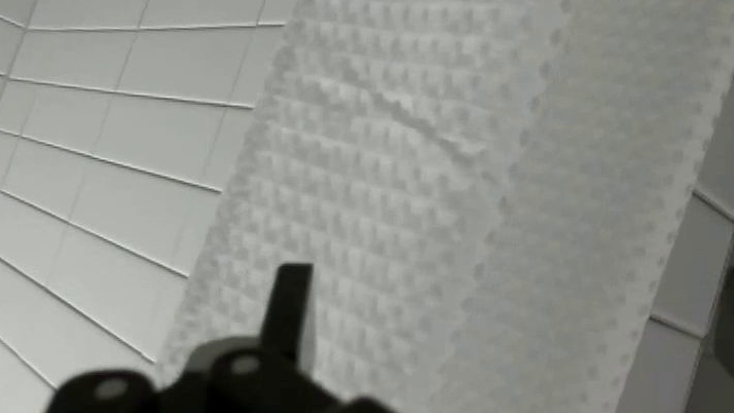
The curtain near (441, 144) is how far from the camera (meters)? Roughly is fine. 0.21 m.
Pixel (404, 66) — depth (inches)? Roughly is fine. 9 in.
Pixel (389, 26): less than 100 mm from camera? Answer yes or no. No.
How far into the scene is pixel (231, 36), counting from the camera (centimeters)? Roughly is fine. 68 cm.
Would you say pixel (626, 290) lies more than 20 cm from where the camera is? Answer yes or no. Yes.
